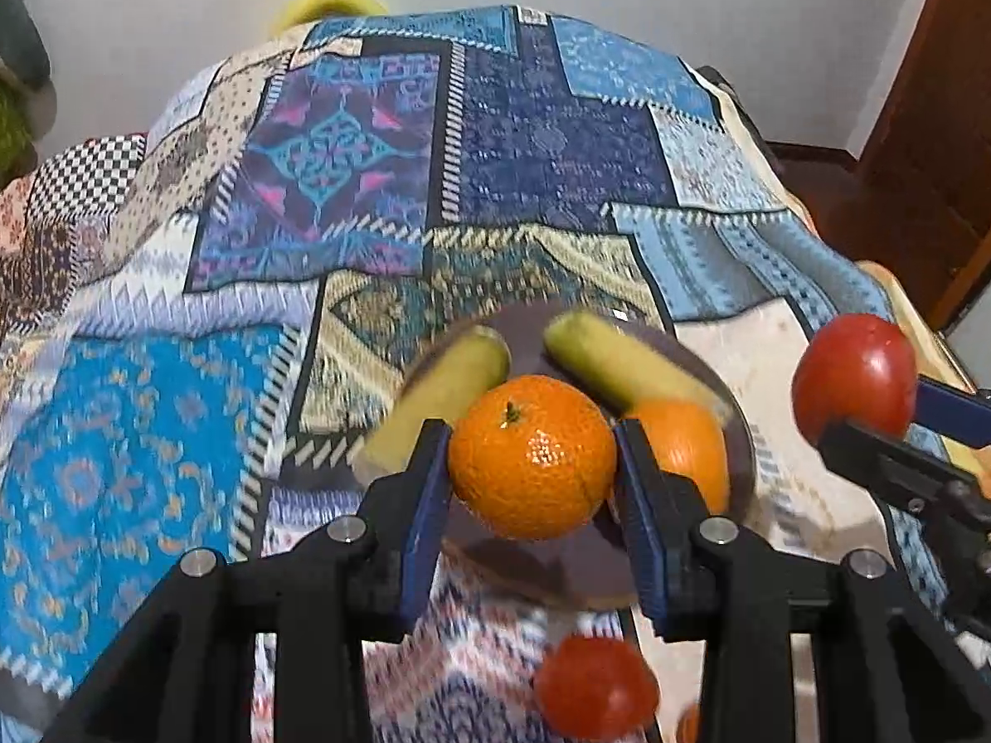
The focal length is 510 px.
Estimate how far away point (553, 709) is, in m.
0.141
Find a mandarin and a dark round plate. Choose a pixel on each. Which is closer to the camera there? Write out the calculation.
Mandarin: at (531, 468), depth ≈ 9.7 cm
Dark round plate: at (592, 569), depth ≈ 20.8 cm
Compare the depths: 9.7 < 20.8
Answer: mandarin
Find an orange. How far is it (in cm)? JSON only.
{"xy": [688, 448], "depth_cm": 20.2}
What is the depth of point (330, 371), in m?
0.285
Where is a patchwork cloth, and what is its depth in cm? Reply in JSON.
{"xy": [145, 457], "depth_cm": 21.4}
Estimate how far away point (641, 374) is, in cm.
27.2
